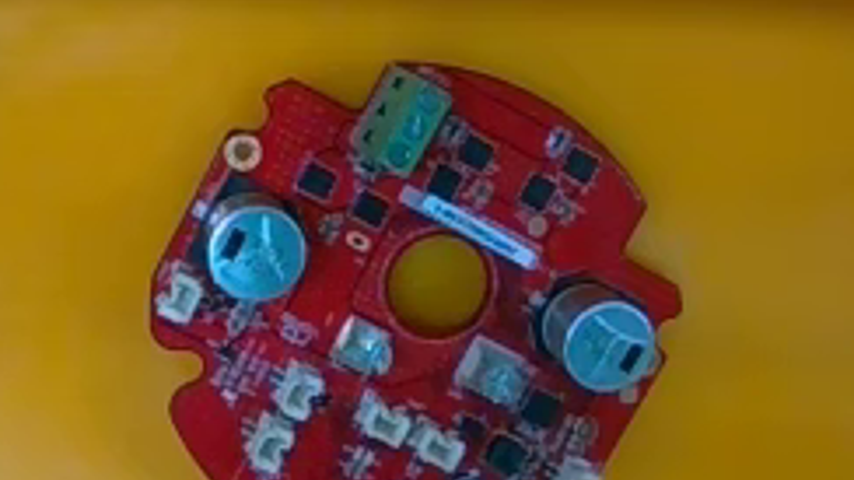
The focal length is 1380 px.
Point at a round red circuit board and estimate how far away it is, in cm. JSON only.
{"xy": [320, 404], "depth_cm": 24.6}
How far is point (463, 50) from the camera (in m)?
0.24
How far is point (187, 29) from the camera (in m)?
0.23
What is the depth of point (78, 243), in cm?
24.6
